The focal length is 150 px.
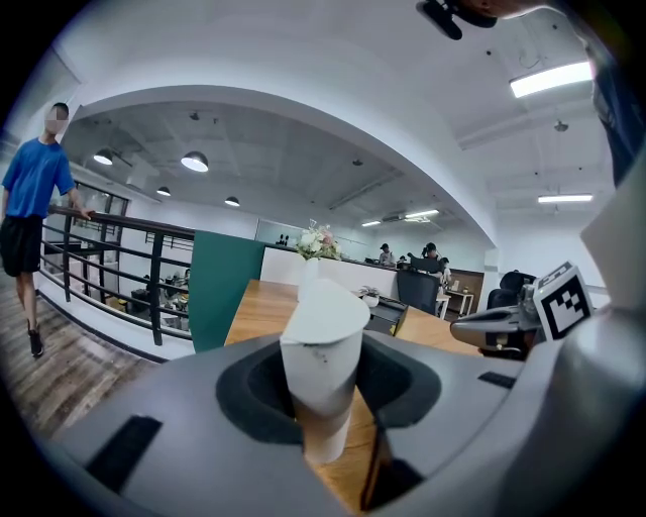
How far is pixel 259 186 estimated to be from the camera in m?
4.822

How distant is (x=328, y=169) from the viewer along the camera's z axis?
3.696 m

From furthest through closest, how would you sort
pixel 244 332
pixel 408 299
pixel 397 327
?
pixel 408 299 > pixel 397 327 > pixel 244 332

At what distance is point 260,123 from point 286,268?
3.258 m

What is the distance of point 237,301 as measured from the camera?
2.826ft

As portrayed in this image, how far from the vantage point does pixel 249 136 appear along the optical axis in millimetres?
2675

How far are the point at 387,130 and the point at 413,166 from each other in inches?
18.61

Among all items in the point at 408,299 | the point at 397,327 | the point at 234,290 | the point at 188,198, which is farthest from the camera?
the point at 188,198

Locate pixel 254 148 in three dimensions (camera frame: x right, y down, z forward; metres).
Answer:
(-1.733, -2.676, 3.093)

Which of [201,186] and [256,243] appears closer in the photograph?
[256,243]

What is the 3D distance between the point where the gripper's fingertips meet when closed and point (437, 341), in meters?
0.576

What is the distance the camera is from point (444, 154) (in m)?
1.707

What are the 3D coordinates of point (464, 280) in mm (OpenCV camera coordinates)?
(4398, 716, 3810)

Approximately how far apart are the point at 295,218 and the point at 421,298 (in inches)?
195.50

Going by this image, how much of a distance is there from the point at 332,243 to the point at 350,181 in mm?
4037

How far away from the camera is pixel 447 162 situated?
1727 millimetres

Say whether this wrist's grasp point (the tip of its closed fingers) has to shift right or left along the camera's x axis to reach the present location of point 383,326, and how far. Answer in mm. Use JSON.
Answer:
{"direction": "right", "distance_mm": 180}

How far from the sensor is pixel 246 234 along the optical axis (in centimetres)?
484.4

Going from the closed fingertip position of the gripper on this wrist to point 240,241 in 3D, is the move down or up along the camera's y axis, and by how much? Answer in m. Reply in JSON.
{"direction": "up", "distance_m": 0.146}

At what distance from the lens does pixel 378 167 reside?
3243 mm

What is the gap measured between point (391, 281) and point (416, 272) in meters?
0.273

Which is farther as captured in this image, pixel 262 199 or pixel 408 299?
pixel 262 199

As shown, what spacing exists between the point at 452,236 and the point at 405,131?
4308 millimetres

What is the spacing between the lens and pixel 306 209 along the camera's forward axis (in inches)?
216.82

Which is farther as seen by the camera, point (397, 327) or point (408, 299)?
point (408, 299)

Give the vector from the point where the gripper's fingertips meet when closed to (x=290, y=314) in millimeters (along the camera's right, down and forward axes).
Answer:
(-130, 144, 391)

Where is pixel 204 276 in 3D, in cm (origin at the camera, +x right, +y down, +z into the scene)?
(-72.6, 11.2, 77.4)
